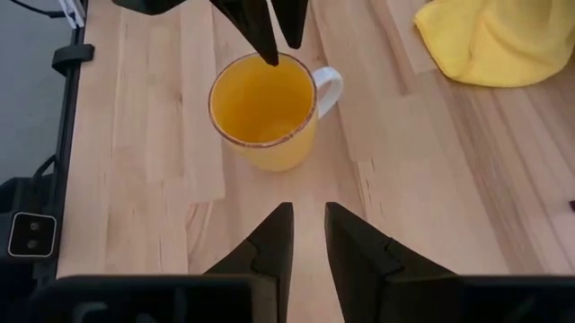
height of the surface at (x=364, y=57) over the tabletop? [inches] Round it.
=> 0 inches
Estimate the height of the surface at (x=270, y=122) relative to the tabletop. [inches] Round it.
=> 1 inch
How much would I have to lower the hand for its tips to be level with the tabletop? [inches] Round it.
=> 7 inches
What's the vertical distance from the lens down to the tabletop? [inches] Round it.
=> 12 inches
